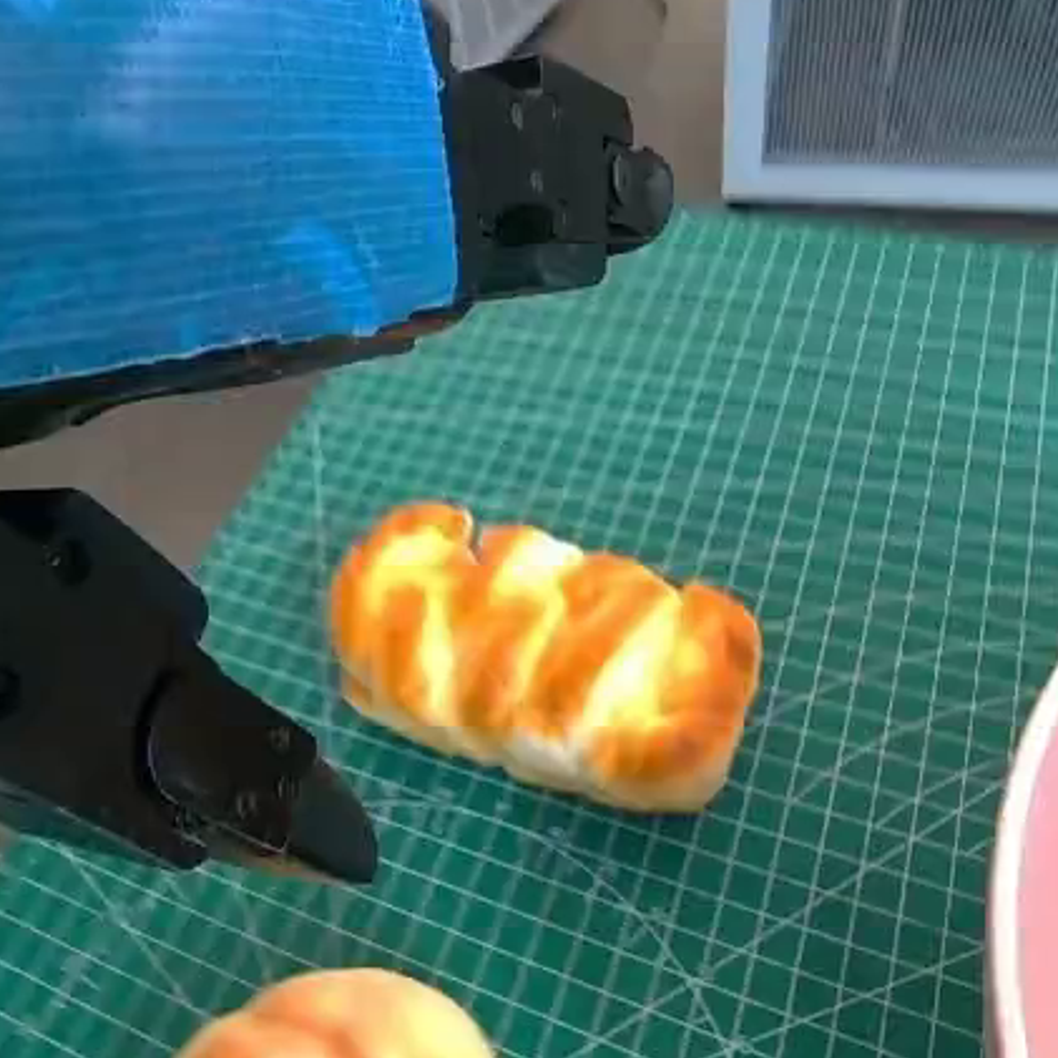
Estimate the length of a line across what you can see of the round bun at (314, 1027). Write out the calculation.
Actual size ≈ 5.7 cm
Opposite edges: (202, 1027), (481, 1027)
Apparent size = 481 - 202 = 279 px
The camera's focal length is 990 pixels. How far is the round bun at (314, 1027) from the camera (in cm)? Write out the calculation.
Distance from the camera = focal length * actual size / apparent size = 990 * 5.7 / 279 = 20.2 cm
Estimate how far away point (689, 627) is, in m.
0.233
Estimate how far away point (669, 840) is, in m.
0.241
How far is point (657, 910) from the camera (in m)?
0.231
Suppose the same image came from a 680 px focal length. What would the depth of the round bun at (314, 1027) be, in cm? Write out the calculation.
Distance from the camera = focal length * actual size / apparent size = 680 * 5.7 / 279 = 13.9 cm
